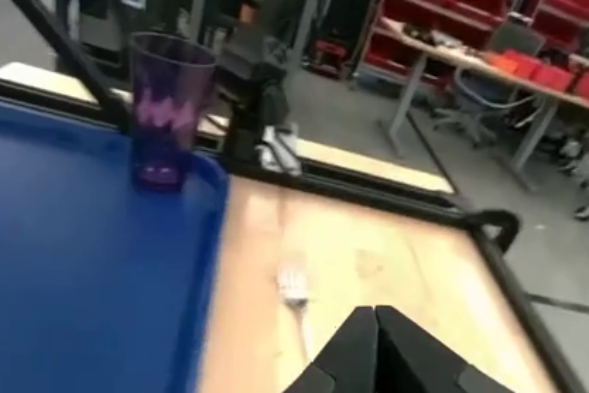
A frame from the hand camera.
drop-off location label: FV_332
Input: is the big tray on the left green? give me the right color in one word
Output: blue
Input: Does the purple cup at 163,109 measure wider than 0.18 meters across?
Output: no
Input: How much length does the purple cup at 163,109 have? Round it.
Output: In the real world, the longest dimension of the purple cup at 163,109 is about 0.17 meters.
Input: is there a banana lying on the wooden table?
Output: no, there's no banana on the table.
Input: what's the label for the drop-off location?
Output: the drop-off location label is FV_332.
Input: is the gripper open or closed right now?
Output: it looks closed
